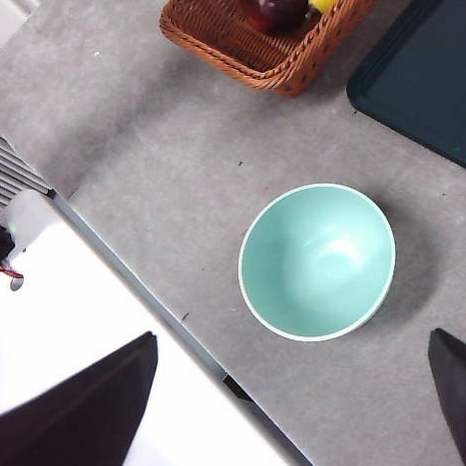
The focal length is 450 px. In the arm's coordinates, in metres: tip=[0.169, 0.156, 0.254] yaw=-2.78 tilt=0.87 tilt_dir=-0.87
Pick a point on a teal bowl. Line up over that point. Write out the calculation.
Teal bowl: pixel (316, 259)
Where the gripper would land: (414, 408)
Offset right in the image ≈ -0.065 m
Offset up in the image ≈ 0.117 m
Image right, in the arm's axes = (cos(yaw), sin(yaw)) = (cos(-2.78), sin(-2.78)) = (-0.935, -0.354)
Image up, in the arm's axes = (-sin(yaw), cos(yaw)) = (0.354, -0.935)
Move = offset right × image right + offset up × image up = -0.065 × (-0.935, -0.354) + 0.117 × (0.354, -0.935) = (0.102, -0.086) m
New position = tip + move = (0.169, 0.156) + (0.102, -0.086) = (0.271, 0.070) m
Distance to move = √(0.102² + (-0.086)²) = 0.133 m
Lined up to begin with (within 0.02 m)? 0.133 ≥ 0.02, so no
